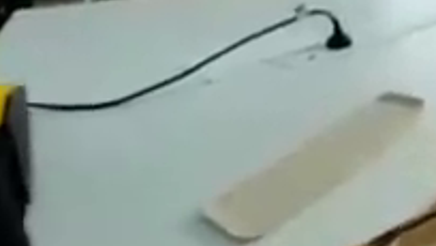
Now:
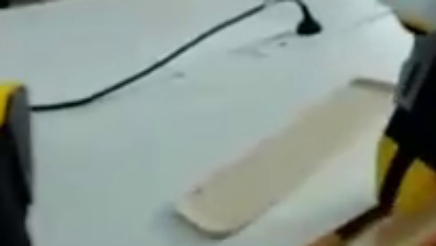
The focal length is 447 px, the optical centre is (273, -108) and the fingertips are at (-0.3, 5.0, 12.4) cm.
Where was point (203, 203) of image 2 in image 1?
[231, 209]
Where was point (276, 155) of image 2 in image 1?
[303, 164]
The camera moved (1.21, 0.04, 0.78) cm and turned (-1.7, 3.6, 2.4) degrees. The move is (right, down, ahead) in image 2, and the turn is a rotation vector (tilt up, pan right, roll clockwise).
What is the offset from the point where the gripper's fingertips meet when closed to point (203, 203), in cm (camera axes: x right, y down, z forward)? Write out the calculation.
In image 1: (231, 209)
Lens distortion: too large to triangulate
Depth by eye ~ 26.3 cm
Right of the camera ~ -5.0 cm
Down from the camera ~ 22.4 cm
Offset = (right, down, depth) - fingertips = (-5.0, 22.4, 26.3) - (-0.3, 5.0, 12.4) = (-4.7, 17.4, 13.9) cm
If I closed now, would that point be between the fingertips? no
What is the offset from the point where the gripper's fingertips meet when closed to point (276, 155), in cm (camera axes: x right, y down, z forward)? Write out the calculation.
In image 1: (303, 164)
Lens distortion: too large to triangulate
Depth by eye ~ 32.3 cm
Right of the camera ~ 0.3 cm
Down from the camera ~ 21.6 cm
Offset = (right, down, depth) - fingertips = (0.3, 21.6, 32.3) - (-0.3, 5.0, 12.4) = (0.6, 16.6, 19.9) cm
If I closed now, would that point be between the fingertips? no
